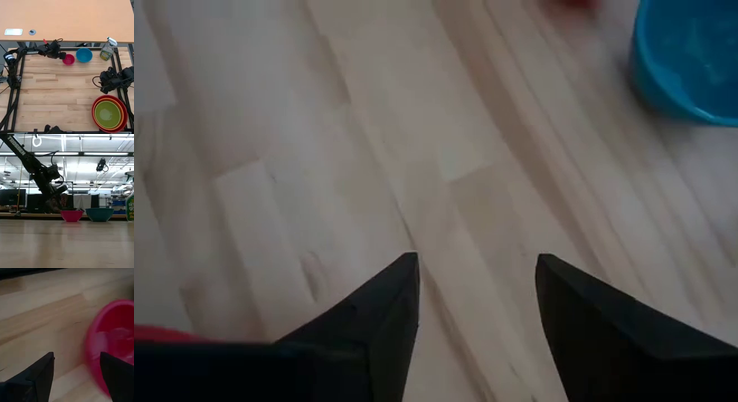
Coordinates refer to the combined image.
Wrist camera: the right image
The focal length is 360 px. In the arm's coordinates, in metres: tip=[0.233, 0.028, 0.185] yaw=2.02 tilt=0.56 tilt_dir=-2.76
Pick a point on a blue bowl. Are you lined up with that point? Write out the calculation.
Blue bowl: at (709, 56)
Where the gripper would land: (443, 272)
Error right in the picture ≈ 0.259 m
Error up in the picture ≈ 0.209 m
Picture right, in the arm's axes = (cos(yaw), sin(yaw)) = (cos(2.02), sin(2.02)) = (-0.434, 0.901)
Picture up, in the arm's axes = (-sin(yaw), cos(yaw)) = (-0.901, -0.434)
Move = error right × picture right + error up × picture up = 0.259 × (-0.434, 0.901) + 0.209 × (-0.901, -0.434) = (-0.301, 0.143) m
Goal = tip + move = (0.233, 0.028) + (-0.301, 0.143) = (-0.068, 0.171) m
Length of the move = √((-0.301)² + 0.143²) = 0.333 m
Lined up (within 0.02 m)? 0.333 ≥ 0.02, so no
